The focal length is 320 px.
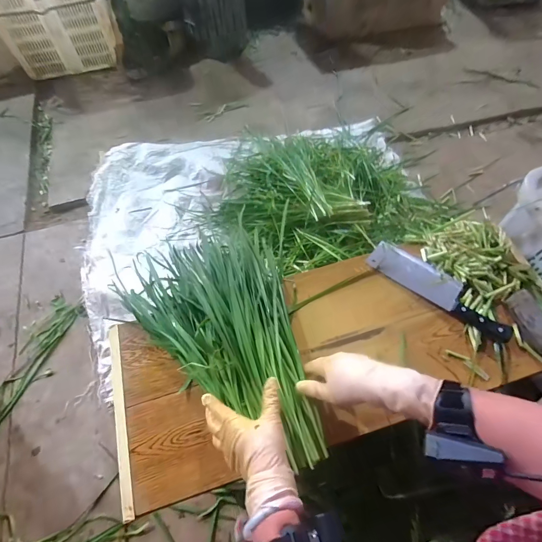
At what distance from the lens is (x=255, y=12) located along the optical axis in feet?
7.19

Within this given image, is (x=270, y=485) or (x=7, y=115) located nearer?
(x=270, y=485)

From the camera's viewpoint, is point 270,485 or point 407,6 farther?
point 407,6

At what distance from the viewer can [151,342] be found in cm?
58.6

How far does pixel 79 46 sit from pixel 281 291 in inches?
62.57

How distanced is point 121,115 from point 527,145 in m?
1.68

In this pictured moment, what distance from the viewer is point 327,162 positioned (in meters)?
1.04

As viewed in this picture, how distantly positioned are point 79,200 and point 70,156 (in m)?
0.23

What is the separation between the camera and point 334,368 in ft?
1.44

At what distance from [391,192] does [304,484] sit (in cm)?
88.8

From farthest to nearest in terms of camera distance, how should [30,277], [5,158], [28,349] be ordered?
[5,158], [30,277], [28,349]

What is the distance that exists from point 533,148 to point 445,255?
1070 mm

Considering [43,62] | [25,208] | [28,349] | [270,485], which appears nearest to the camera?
[270,485]

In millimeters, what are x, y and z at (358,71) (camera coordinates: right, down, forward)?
(423, -965, 1537)

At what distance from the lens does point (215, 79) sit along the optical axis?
4.754ft

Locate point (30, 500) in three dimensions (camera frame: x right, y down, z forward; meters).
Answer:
(-0.511, 0.488, 0.675)

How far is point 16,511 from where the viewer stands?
666 millimetres

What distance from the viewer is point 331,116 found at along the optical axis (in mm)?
1327

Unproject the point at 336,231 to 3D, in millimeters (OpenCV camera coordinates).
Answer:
(195, -119, 945)

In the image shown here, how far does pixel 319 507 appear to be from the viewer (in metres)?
0.62

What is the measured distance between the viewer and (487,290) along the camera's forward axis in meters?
0.62

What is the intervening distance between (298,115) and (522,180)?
35.96 inches

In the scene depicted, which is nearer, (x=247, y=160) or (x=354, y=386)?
(x=354, y=386)
